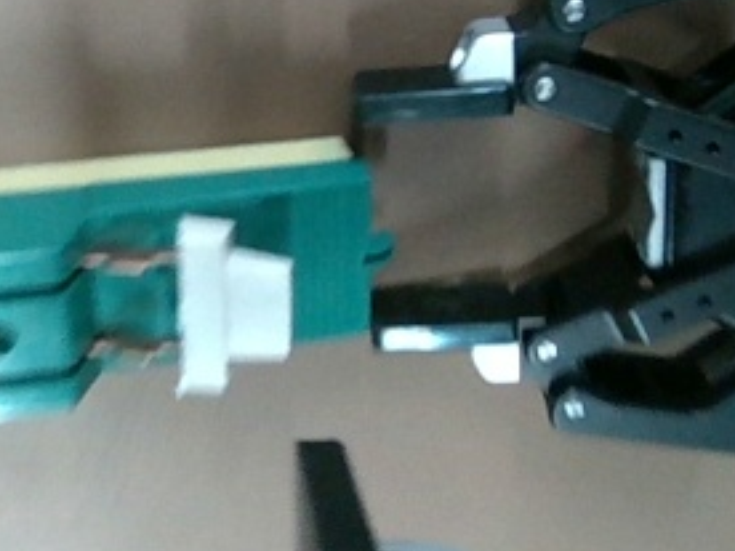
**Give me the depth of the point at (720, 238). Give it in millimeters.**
243 mm

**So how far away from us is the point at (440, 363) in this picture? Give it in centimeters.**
30.8 cm

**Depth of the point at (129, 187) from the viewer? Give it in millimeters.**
235 mm

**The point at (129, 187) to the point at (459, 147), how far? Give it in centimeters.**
9.0 cm

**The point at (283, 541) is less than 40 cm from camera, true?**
yes

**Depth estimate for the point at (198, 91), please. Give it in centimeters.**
25.0 cm

